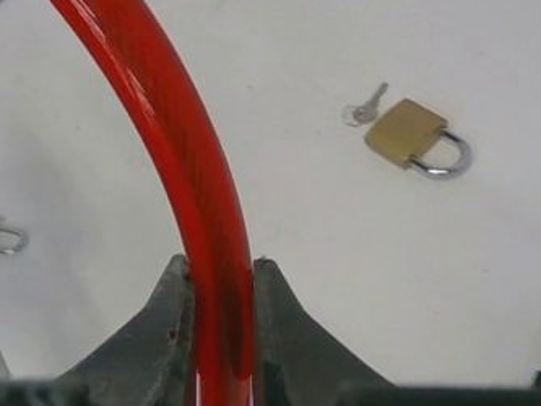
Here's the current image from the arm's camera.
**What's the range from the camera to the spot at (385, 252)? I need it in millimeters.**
The spot at (385, 252) sits about 432 millimeters away.

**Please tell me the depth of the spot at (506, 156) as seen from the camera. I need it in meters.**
It's roughly 0.449 meters from the lens.

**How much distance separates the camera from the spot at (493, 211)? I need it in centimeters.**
The depth is 42.8 centimeters.

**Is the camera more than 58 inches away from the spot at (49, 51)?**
No.

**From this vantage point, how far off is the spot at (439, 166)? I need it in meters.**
About 0.458 meters from the camera.

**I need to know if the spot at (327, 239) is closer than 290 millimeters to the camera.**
No.

